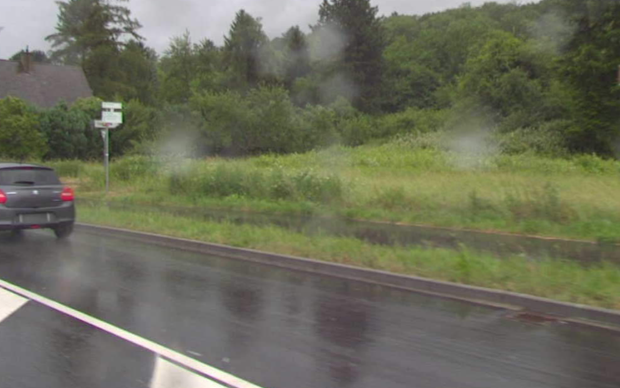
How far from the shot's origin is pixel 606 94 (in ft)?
131

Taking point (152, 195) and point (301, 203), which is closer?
point (301, 203)

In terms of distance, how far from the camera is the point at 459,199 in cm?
1545

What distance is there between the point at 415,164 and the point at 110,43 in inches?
2033

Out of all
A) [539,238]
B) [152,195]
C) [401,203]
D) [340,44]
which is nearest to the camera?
[539,238]

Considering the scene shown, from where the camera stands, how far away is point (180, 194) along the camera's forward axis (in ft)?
67.3

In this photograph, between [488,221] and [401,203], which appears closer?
[488,221]

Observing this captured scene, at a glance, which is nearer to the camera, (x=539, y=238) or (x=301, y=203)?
(x=539, y=238)

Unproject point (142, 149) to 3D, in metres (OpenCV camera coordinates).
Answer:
(-11.29, -3.00, 42.45)

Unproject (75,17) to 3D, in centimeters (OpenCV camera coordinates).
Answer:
(-2735, -2008, 7244)

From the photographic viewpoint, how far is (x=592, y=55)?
130 feet

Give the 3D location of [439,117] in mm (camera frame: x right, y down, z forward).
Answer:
(15654, -8867, 74030)

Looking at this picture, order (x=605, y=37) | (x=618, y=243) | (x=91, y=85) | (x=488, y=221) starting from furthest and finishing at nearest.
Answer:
(x=91, y=85), (x=605, y=37), (x=488, y=221), (x=618, y=243)

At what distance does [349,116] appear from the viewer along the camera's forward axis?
219 ft

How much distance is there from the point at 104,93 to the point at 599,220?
201 feet

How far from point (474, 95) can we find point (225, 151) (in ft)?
73.3

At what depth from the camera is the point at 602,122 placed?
39957 millimetres

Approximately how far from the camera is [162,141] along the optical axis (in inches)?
1690

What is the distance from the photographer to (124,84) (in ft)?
213

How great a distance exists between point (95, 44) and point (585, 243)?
60.7 m

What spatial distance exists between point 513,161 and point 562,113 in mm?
16357

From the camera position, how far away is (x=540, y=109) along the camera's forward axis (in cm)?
4658

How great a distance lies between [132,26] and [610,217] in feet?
204
